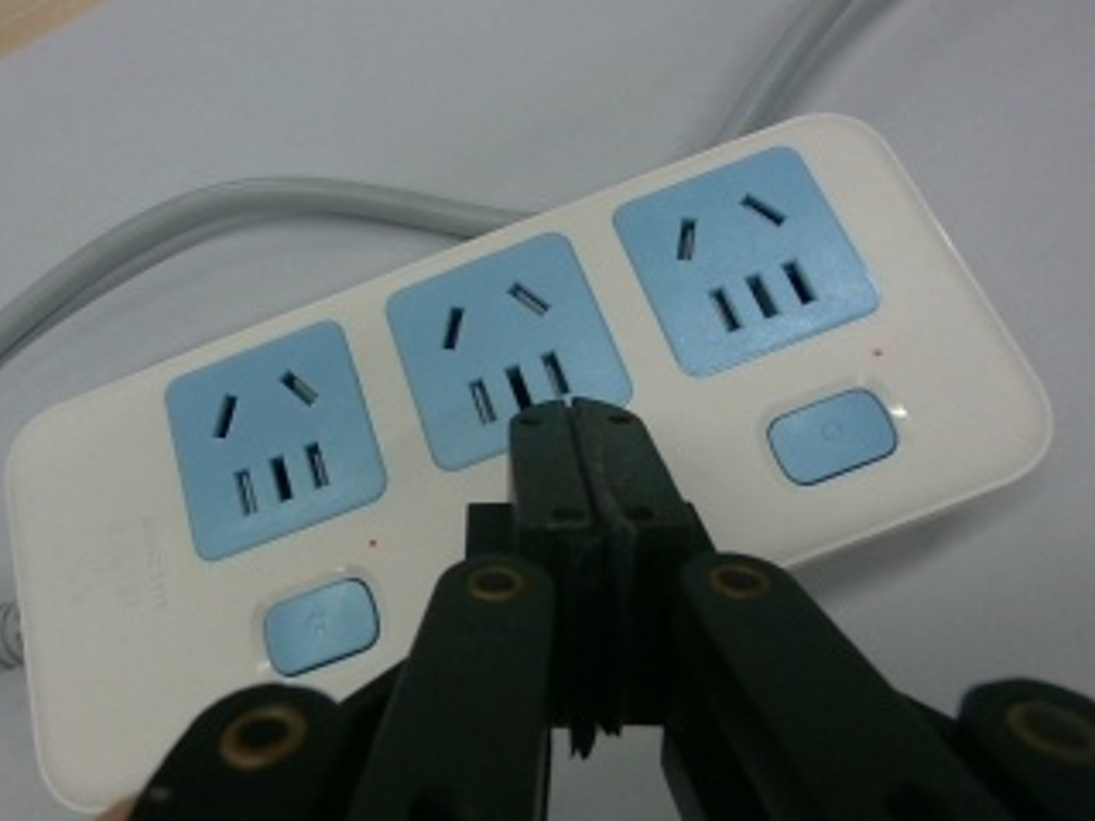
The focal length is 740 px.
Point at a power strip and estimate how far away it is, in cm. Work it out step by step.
Position in the image: (744, 299)
Endpoints: (25, 623), (970, 277)
Size in the image = √((970 − 25)² + (623 − 277)²) = 1006 px
Physical size ≈ 16.6 cm
Depth = focal length × physical size / size in the image = 740 × 16.6 / 1006 = 12.2 cm
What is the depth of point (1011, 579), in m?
0.131
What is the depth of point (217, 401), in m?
0.129
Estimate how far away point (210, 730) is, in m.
0.056
